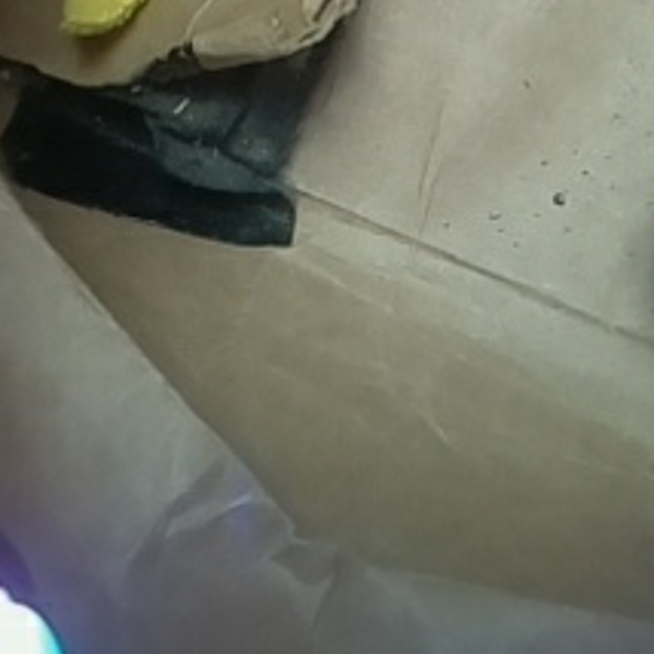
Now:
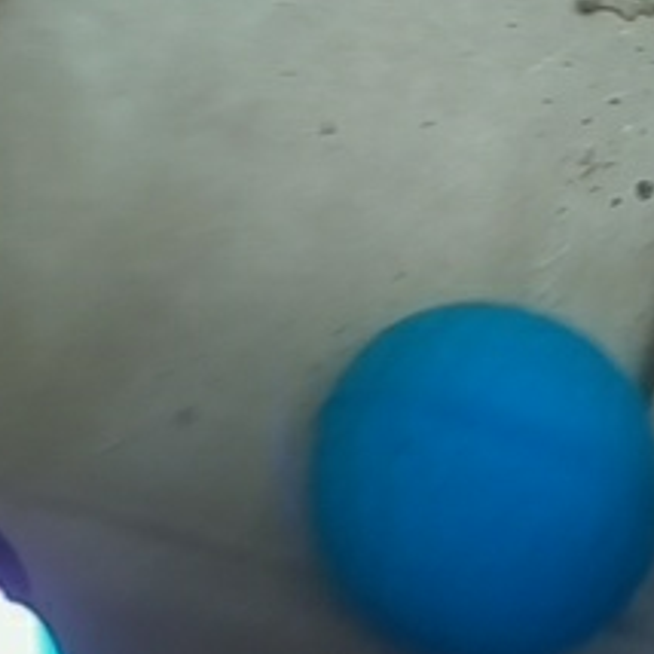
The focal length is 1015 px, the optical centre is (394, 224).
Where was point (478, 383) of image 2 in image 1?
out of view
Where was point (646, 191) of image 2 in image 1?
out of view
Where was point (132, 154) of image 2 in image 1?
out of view
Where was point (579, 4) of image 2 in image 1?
out of view
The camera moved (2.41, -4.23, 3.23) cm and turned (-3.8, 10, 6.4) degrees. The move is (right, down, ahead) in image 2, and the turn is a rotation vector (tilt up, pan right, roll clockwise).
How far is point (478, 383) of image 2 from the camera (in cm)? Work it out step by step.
Match in image 1: out of view, so can't triangulate
Depth by eye ≈ 10.5 cm
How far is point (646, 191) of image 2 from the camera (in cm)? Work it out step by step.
Match in image 1: out of view, so can't triangulate
Depth by eye ≈ 13.5 cm
